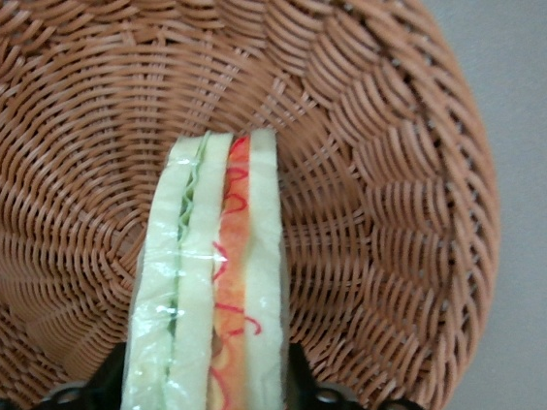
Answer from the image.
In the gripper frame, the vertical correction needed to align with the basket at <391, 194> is 7cm up.
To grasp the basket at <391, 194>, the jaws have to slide right.
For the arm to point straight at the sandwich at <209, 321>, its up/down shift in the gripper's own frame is 3cm up.
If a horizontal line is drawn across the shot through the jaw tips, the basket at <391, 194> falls above it.
